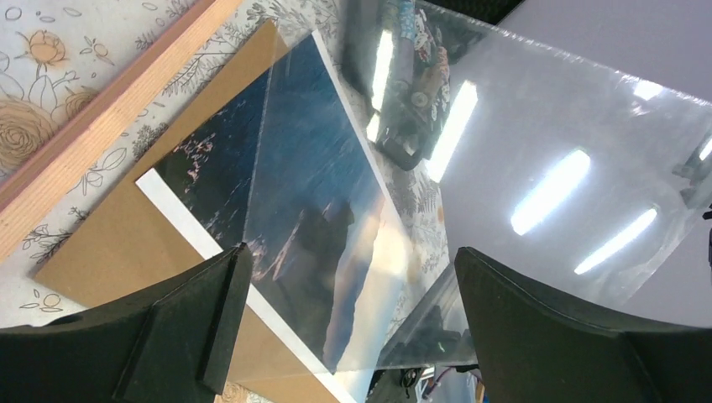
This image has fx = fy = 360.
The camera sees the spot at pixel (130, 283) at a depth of 9 inches.
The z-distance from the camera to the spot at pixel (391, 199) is 23 inches.
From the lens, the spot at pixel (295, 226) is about 15 inches away.
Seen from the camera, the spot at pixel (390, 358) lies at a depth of 22 inches.
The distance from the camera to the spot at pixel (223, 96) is 12 inches.
